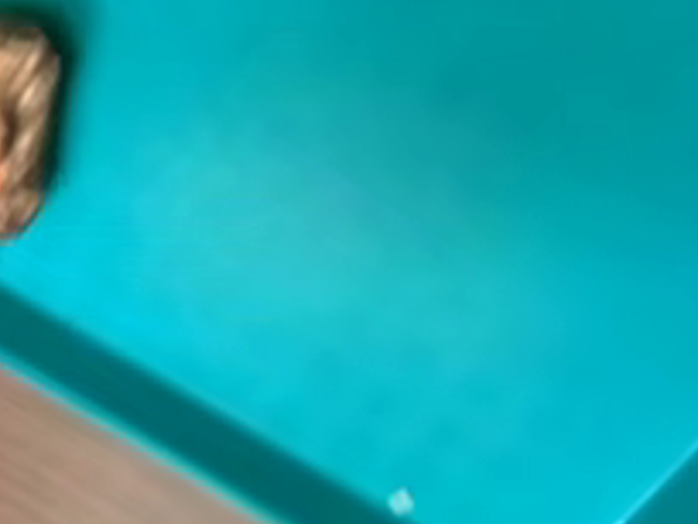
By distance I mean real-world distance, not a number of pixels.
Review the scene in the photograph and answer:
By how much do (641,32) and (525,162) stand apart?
35mm

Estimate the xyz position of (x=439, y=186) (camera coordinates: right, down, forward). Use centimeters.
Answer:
(1.9, -1.7, 26.6)

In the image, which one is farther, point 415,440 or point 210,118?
point 415,440

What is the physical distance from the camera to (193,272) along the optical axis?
29.3cm

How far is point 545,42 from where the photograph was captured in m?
0.246

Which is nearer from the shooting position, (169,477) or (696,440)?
(696,440)

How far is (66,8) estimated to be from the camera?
267 millimetres

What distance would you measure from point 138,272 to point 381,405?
7.2cm

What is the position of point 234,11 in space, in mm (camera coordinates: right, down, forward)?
(-27, -57, 258)

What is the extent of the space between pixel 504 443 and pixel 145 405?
0.096 metres

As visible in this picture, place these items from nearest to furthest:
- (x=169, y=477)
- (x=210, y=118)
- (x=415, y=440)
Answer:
(x=210, y=118) < (x=415, y=440) < (x=169, y=477)

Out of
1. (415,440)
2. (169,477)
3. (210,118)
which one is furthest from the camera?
(169,477)

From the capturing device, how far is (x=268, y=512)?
1.011 feet

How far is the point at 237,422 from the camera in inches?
12.31

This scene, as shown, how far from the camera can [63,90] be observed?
27.7 cm

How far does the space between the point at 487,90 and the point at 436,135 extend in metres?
0.015

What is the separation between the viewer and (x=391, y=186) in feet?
0.880

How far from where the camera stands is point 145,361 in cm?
31.1

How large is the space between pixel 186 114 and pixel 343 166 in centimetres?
4.0

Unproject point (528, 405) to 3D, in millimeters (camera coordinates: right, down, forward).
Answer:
(41, 35, 287)

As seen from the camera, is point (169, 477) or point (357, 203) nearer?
point (357, 203)

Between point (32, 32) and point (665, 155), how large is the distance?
13.9 centimetres

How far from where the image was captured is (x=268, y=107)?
26.7 centimetres
